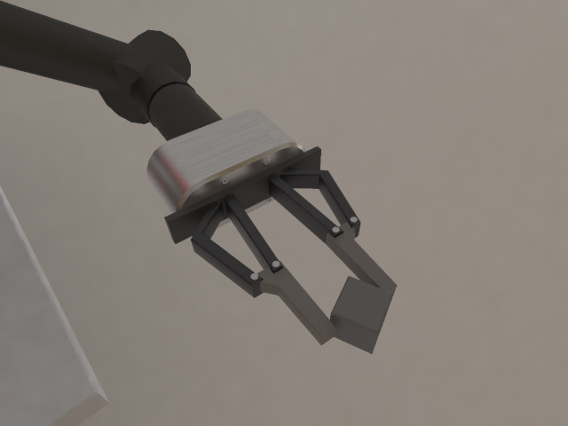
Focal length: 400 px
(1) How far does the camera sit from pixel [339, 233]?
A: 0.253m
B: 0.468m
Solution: A
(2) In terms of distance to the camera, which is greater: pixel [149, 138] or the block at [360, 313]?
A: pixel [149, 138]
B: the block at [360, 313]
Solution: A
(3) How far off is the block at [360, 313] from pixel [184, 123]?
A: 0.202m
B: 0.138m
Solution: A
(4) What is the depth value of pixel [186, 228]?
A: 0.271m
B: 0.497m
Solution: A
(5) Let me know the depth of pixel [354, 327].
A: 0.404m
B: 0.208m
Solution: B
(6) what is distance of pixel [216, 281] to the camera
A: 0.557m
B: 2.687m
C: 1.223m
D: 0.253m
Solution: C
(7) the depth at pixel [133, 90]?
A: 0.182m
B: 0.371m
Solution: B
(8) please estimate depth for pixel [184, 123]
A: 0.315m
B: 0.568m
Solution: A
